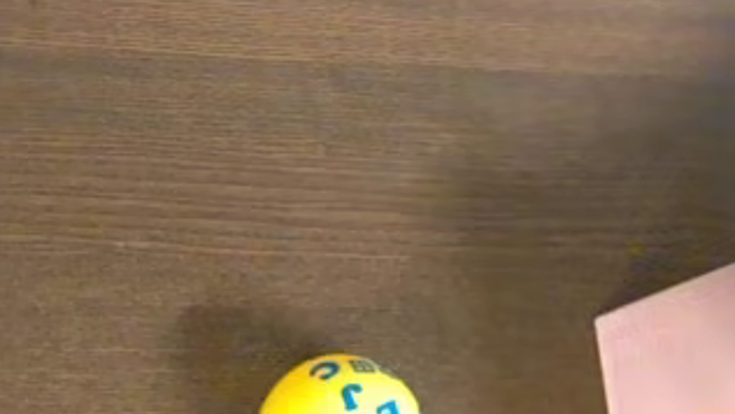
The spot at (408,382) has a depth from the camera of 34.7 centimeters.
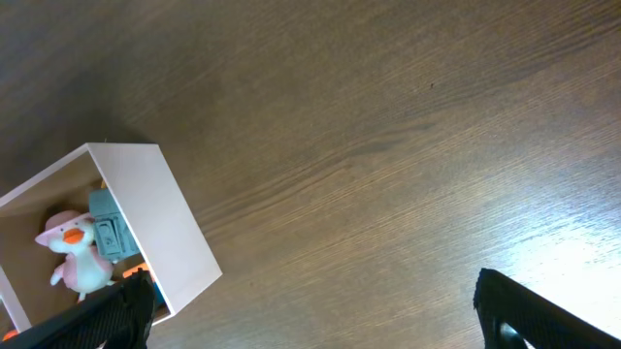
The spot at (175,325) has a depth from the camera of 41.7 centimeters.
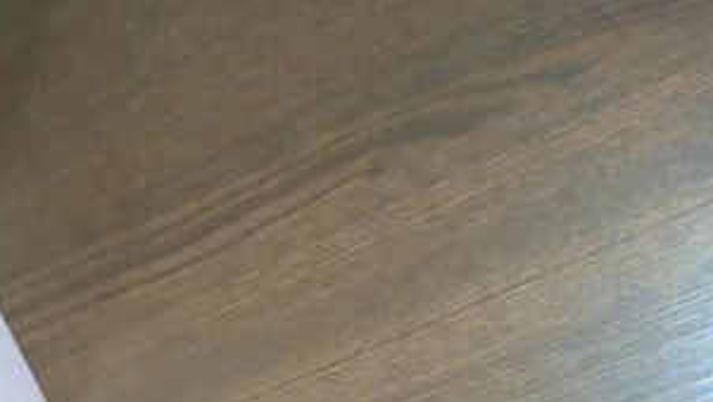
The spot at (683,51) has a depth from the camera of 34.5 centimeters.
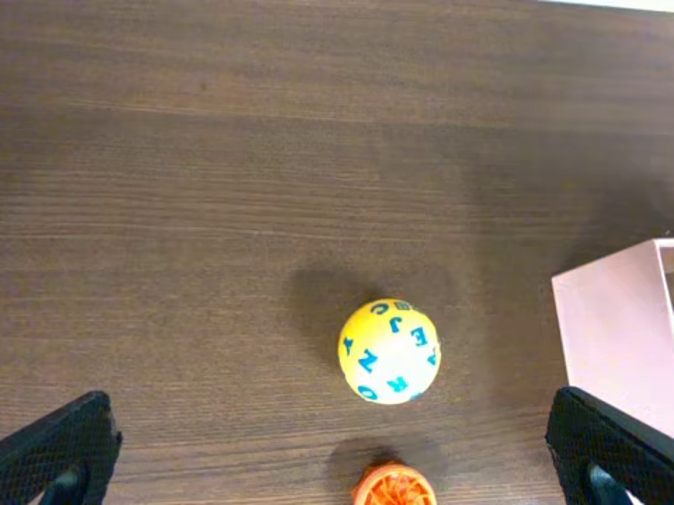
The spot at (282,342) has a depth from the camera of 32.7 centimeters.
